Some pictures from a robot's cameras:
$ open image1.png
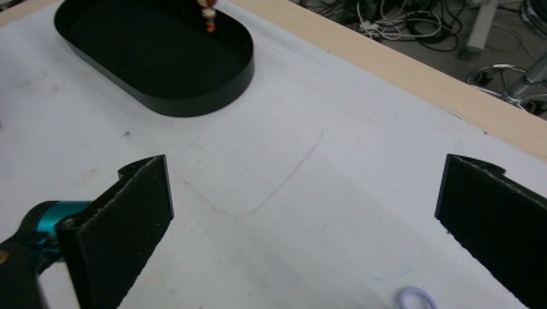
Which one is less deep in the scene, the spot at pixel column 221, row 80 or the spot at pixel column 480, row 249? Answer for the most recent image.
the spot at pixel column 480, row 249
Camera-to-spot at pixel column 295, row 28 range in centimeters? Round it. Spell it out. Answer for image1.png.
forty-two centimetres
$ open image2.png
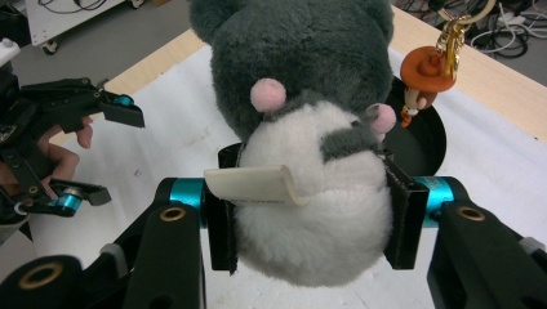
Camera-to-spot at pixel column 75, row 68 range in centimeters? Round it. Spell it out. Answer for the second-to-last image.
thirty-six centimetres
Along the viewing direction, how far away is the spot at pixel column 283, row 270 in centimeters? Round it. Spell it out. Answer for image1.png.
twenty-three centimetres
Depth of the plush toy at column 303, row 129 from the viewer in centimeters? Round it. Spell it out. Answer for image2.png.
seven centimetres
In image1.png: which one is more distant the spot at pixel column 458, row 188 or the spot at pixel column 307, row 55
the spot at pixel column 307, row 55
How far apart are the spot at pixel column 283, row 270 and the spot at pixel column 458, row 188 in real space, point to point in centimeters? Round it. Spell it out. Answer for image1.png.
seventeen centimetres
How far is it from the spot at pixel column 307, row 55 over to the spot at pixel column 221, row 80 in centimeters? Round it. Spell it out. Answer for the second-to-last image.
twelve centimetres
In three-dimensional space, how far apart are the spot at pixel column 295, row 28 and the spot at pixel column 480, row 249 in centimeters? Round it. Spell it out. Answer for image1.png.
forty centimetres
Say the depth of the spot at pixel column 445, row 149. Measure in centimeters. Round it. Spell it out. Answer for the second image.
twenty-six centimetres
